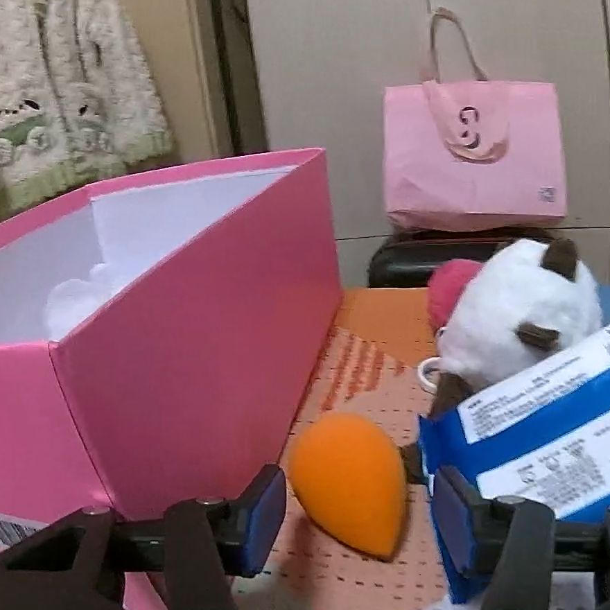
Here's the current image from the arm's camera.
**If the arm reached for the image centre instead of the white plush, which way would it need to shift to reach the white plush, right or left?**
right

**Shove the white plush away from the orange egg-shaped sponge: does it go left or right in this picture?**
right

